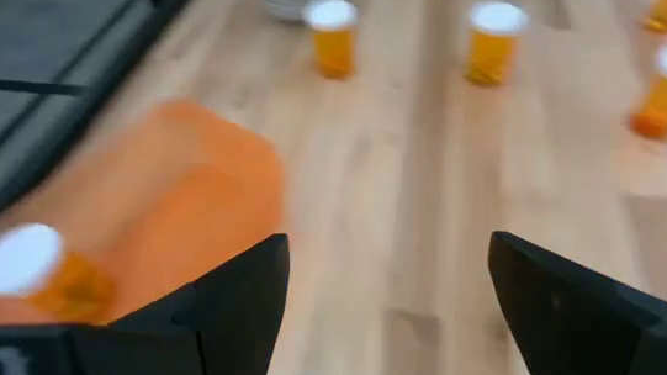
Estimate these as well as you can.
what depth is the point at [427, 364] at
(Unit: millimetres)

Looks like 249mm.

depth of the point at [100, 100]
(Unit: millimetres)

434mm from the camera.

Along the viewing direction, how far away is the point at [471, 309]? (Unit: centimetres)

Its depth is about 26.5cm.

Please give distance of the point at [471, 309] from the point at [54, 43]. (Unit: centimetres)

My estimate is 271.9cm.

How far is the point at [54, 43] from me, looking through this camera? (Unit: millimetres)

The point at [54, 43] sits about 2262mm away.

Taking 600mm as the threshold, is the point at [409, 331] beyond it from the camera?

No

